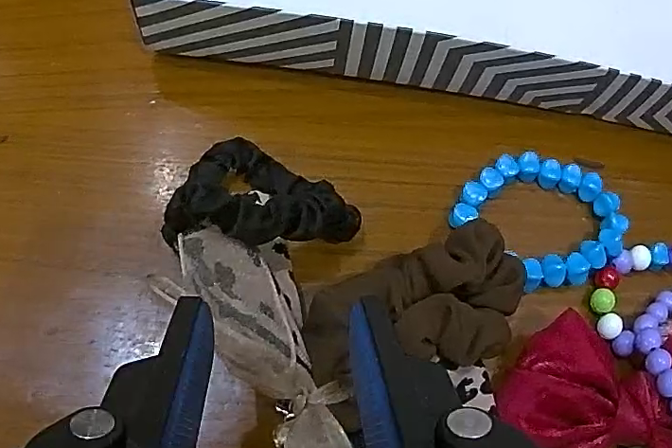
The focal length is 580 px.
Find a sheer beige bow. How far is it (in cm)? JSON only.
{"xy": [256, 315], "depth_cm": 15.6}
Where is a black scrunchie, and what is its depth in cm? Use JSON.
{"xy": [260, 206], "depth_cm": 16.4}
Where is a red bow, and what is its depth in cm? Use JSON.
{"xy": [568, 396], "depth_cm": 15.6}
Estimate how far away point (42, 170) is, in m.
0.211
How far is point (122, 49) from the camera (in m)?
0.238
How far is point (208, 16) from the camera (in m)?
0.203
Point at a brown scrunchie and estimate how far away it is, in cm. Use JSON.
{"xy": [454, 292], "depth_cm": 17.0}
